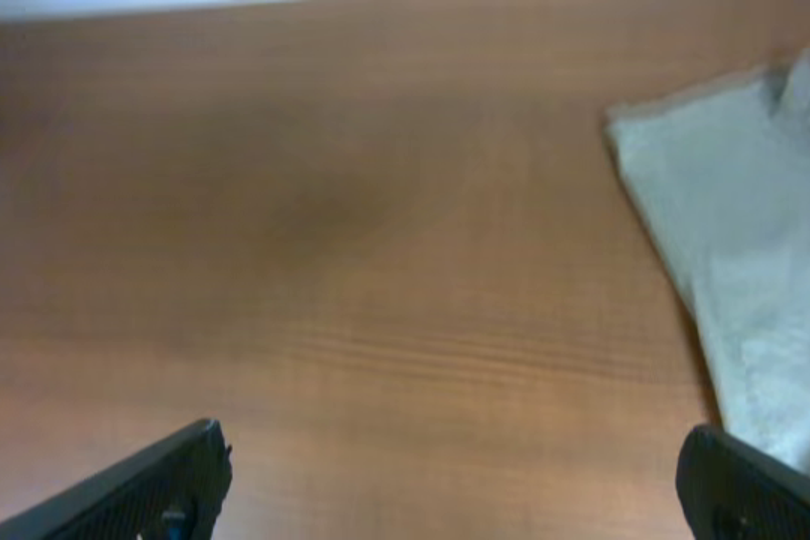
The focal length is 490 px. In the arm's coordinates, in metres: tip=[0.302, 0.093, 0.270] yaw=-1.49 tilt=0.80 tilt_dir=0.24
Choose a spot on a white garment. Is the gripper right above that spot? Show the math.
White garment: at (779, 165)
Where the gripper would land: (516, 450)
Offset right in the image ≈ 0.220 m
Offset up in the image ≈ 0.216 m
Image right, in the arm's axes = (cos(yaw), sin(yaw)) = (cos(-1.49), sin(-1.49)) = (0.081, -0.997)
Image up, in the arm's axes = (-sin(yaw), cos(yaw)) = (0.997, 0.081)
Move = offset right × image right + offset up × image up = 0.220 × (0.081, -0.997) + 0.216 × (0.997, 0.081) = (0.233, -0.202) m
New position = tip + move = (0.302, 0.093) + (0.233, -0.202) = (0.535, -0.109) m
Length of the move = √(0.233² + (-0.202)²) = 0.308 m
Lined up (within 0.02 m)? 0.308 ≥ 0.02, so no
